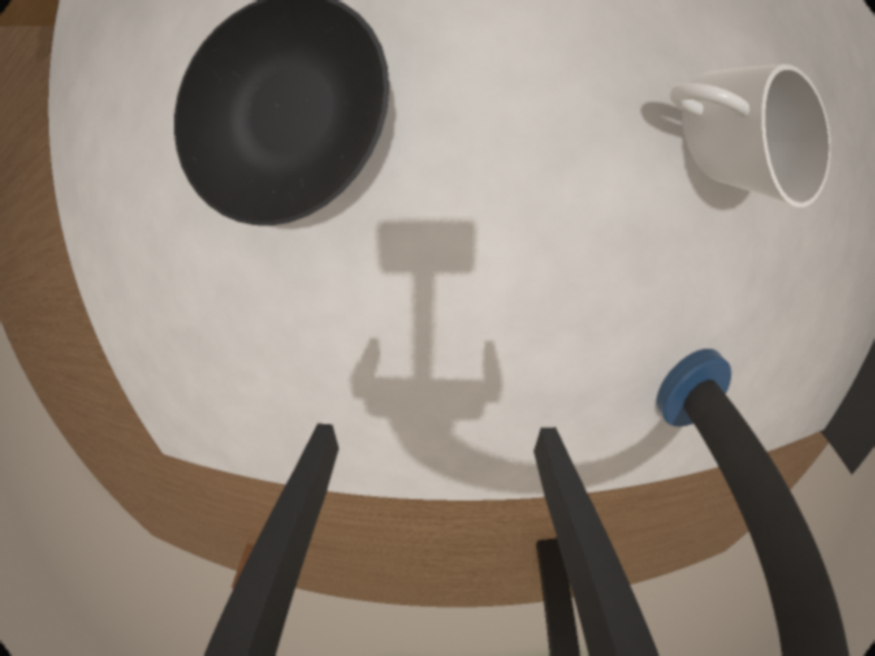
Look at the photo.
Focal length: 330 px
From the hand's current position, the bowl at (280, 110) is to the left.
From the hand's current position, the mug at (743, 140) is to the right.
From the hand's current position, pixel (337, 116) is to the left.
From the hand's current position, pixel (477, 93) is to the right.
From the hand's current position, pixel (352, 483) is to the left.
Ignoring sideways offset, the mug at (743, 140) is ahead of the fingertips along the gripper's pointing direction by 3 inches.
